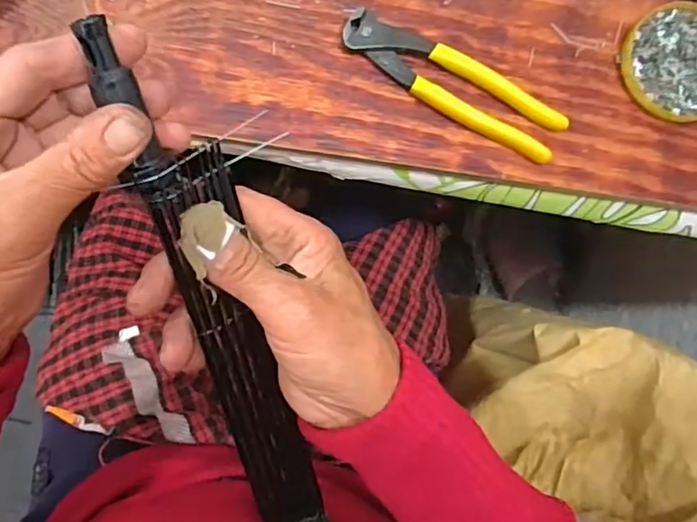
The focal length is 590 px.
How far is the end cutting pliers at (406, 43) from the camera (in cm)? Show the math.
Opposite edges: (342, 29), (550, 151)
Actual size across the line of sight: about 16.8 cm
Size in pixels = sqrt((550 - 342)^2 + (151 - 29)^2) = 241 px
Depth = focal length * actual size / size in pixels = 590 * 16.8 / 241 = 41.1 cm
